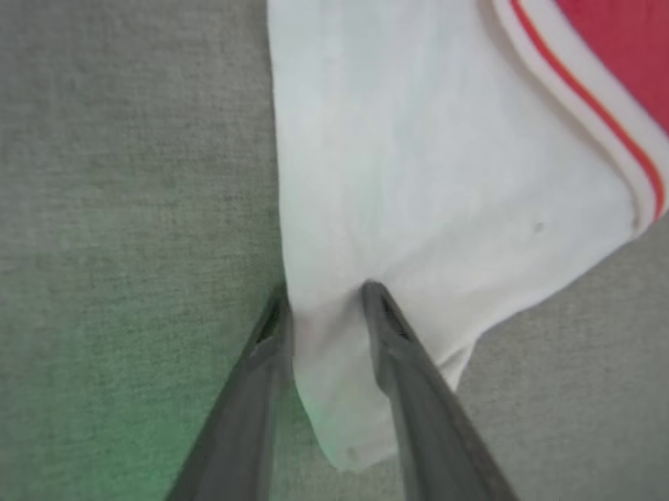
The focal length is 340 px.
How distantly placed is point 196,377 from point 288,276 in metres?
0.038

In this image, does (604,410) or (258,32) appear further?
(604,410)

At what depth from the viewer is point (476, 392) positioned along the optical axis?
117 mm

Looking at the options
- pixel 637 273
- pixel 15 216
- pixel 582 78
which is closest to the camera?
pixel 15 216

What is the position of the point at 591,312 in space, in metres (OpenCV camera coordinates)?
(0.093, 0.023, 0.123)

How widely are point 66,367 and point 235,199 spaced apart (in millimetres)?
62

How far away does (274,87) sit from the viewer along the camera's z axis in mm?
90

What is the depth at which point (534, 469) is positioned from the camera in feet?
0.431

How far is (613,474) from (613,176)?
0.131m

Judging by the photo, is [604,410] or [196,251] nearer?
[196,251]

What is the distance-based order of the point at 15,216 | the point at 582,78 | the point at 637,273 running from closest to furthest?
the point at 15,216, the point at 582,78, the point at 637,273

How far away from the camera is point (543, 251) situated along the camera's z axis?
0.111 metres

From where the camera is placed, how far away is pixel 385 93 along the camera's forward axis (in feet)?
0.303

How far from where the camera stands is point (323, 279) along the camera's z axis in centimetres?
9.4

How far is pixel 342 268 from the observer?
9.5 centimetres

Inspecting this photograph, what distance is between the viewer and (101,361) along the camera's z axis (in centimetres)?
9.0

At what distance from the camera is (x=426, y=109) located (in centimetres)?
9.6

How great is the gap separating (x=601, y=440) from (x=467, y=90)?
149 mm

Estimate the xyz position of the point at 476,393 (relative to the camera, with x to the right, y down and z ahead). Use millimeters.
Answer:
(48, 49, 117)

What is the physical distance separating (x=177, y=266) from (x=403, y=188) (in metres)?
0.066

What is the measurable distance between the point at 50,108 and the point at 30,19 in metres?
0.025

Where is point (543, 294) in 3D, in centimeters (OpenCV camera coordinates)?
(7.0, 1.5, 11.5)

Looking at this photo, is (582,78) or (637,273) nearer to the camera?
(582,78)
